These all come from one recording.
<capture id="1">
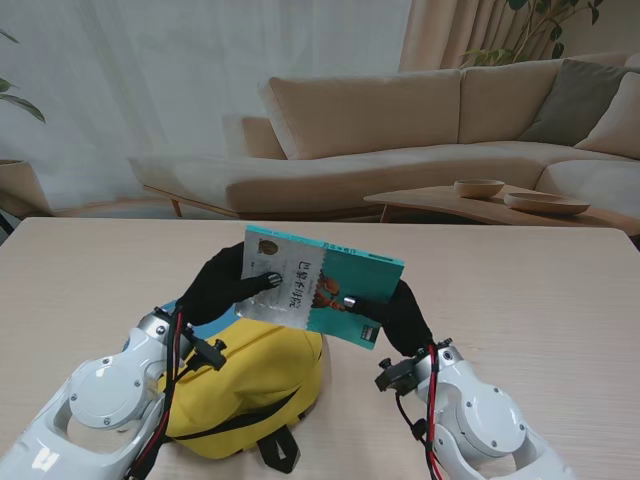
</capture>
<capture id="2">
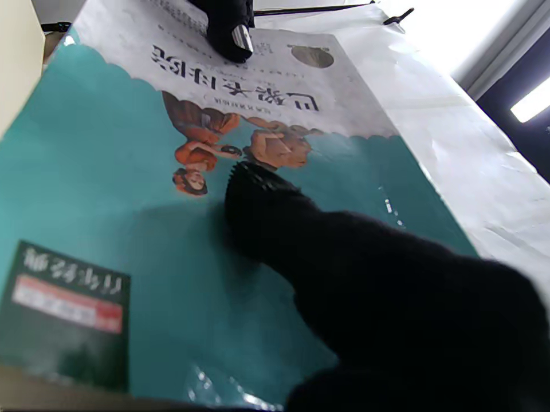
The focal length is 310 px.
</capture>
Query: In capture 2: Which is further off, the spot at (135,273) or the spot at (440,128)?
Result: the spot at (440,128)
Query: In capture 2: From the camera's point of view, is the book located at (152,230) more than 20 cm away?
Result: no
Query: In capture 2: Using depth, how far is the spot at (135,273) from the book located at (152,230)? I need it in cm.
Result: roughly 1.7 cm
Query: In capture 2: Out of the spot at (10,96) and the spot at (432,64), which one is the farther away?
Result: the spot at (432,64)
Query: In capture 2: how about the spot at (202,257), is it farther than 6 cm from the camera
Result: yes
